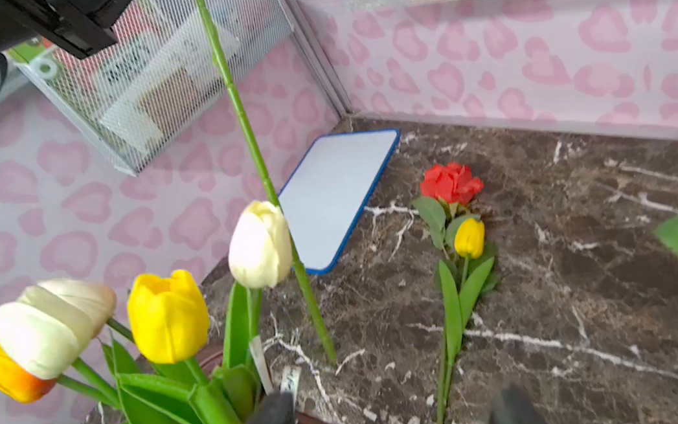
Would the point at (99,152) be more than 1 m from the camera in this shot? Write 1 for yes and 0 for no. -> 0
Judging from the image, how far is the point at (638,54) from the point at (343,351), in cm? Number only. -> 50
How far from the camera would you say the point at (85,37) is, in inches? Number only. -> 11
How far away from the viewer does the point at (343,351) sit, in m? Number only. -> 0.55
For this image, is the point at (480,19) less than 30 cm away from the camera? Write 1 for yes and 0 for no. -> 0
